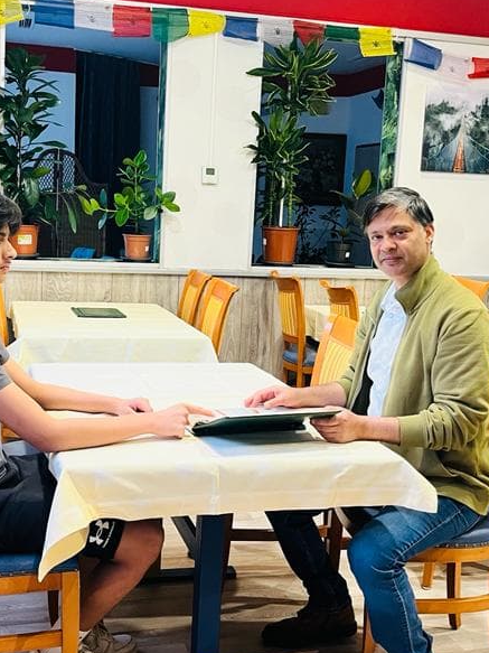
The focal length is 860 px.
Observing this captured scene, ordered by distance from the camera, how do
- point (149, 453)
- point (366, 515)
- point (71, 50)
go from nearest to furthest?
point (149, 453), point (366, 515), point (71, 50)

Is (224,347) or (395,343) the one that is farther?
(224,347)

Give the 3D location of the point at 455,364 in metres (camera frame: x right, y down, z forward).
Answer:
(0.56, 0.10, 2.31)

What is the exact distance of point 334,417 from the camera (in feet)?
7.07

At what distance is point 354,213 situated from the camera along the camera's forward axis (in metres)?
5.90

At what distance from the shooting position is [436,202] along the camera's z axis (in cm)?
594

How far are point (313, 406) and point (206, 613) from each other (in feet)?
2.18

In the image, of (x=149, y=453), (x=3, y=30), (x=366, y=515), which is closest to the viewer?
(x=149, y=453)

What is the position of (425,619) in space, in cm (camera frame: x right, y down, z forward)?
(62, 100, 298)

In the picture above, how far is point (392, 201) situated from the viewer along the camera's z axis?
2425 millimetres

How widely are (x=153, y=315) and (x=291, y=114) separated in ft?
6.03

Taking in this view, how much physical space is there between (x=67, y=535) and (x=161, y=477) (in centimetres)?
24

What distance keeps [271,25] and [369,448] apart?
12.8 ft

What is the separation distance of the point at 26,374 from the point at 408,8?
4.32 meters

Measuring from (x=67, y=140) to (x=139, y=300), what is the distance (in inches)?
166

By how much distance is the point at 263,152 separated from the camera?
18.0ft

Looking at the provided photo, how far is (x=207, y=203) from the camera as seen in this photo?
215 inches

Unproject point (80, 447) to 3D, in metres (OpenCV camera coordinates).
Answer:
(-0.39, 0.28, 2.01)

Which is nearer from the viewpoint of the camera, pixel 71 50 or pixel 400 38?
pixel 400 38

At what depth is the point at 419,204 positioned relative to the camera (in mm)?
2432

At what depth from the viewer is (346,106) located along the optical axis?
32.4 ft

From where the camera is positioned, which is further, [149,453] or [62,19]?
[62,19]

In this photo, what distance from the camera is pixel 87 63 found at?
8.83m
